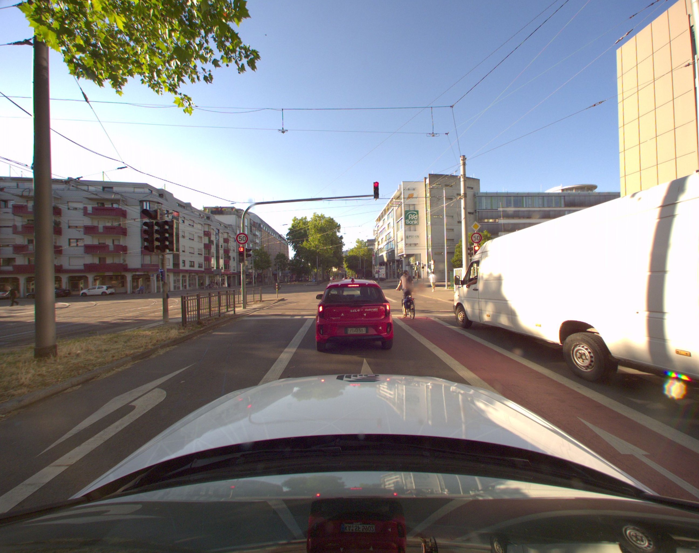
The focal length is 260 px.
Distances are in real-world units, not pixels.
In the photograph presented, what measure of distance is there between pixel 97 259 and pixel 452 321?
52.9m

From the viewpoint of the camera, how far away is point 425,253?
219 ft

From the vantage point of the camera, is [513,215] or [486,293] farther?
[513,215]

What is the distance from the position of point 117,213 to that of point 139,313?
37.1 m

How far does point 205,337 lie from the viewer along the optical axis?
6933mm

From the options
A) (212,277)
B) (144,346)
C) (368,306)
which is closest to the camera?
(368,306)

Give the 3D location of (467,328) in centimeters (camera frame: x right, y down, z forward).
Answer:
(334, 155, 771)

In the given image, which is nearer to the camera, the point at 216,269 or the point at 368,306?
the point at 368,306

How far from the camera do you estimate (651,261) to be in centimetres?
301

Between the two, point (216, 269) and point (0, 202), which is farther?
point (216, 269)

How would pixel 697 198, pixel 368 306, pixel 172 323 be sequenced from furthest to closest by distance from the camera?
pixel 172 323
pixel 368 306
pixel 697 198

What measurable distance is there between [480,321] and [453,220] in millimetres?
61185

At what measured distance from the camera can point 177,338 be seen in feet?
20.8

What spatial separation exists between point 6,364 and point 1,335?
7.13 metres

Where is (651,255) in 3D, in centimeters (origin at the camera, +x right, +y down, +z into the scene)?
(344, -23, 303)

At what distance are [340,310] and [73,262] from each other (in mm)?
54302

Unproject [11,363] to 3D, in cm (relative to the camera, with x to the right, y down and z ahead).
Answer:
(-591, 150, 450)

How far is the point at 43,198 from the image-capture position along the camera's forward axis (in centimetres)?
458

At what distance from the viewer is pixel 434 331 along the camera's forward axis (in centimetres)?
725

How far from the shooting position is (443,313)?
10714 mm

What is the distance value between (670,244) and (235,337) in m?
7.90

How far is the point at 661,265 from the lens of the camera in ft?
9.62

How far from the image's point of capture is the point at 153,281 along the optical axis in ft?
136
